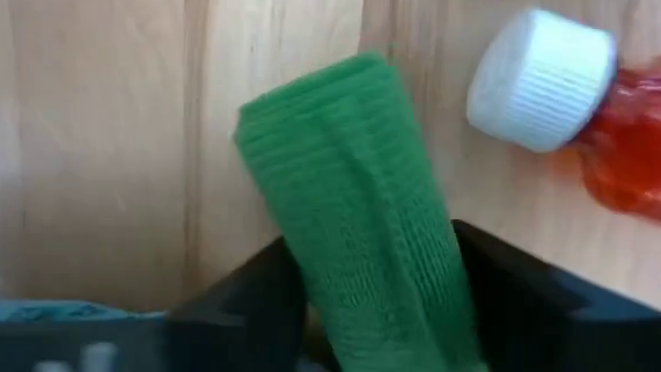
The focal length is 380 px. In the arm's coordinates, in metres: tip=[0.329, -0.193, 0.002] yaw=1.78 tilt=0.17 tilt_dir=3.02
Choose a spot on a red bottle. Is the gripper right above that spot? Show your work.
Red bottle: pixel (617, 129)
Spot straight below the gripper: (376, 232)
Offset right in the image ≈ 0.057 m
Offset up in the image ≈ 0.031 m
Image right, in the arm's axes = (cos(yaw), sin(yaw)) = (cos(1.78), sin(1.78)) = (-0.208, 0.978)
Image up, in the arm's axes = (-sin(yaw), cos(yaw)) = (-0.978, -0.208)
Move = offset right × image right + offset up × image up = 0.057 × (-0.208, 0.978) + 0.031 × (-0.978, -0.208) = (-0.042, 0.049) m
Goal = tip + move = (0.329, -0.193) + (-0.042, 0.049) = (0.287, -0.144) m
Distance to move = √((-0.042)² + 0.049²) = 0.065 m
Lined up (within 0.02 m)? 0.065 ≥ 0.02, so no
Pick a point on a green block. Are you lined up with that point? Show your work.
Green block: pixel (362, 221)
Spot straight below the gripper: (376, 232)
Offset right in the image ≈ -0.007 m
Offset up in the image ≈ 0.014 m
Image right, in the arm's axes = (cos(yaw), sin(yaw)) = (cos(1.78), sin(1.78)) = (-0.208, 0.978)
Image up, in the arm's axes = (-sin(yaw), cos(yaw)) = (-0.978, -0.208)
Move = offset right × image right + offset up × image up = -0.007 × (-0.208, 0.978) + 0.014 × (-0.978, -0.208) = (-0.012, -0.010) m
Goal = tip + move = (0.329, -0.193) + (-0.012, -0.010) = (0.317, -0.203) m
Distance to move = √((-0.012)² + (-0.010)²) = 0.016 m
Lined up (within 0.02 m)? 0.016 < 0.02, so yes
